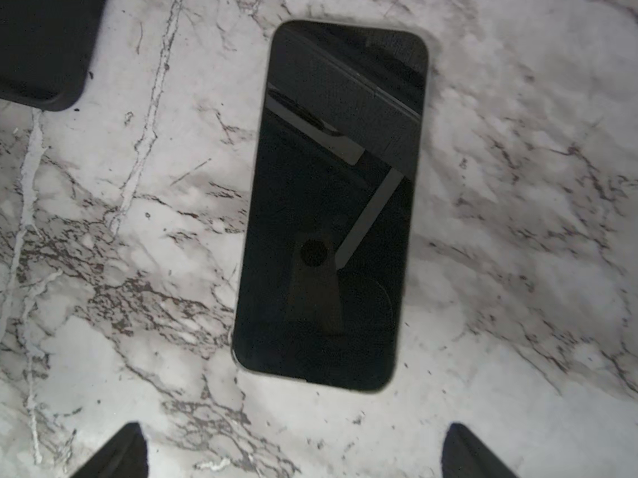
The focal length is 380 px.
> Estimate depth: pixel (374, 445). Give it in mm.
165
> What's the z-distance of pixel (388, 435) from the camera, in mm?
166
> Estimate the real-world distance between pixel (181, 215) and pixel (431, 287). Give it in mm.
117
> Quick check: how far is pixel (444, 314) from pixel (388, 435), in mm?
55
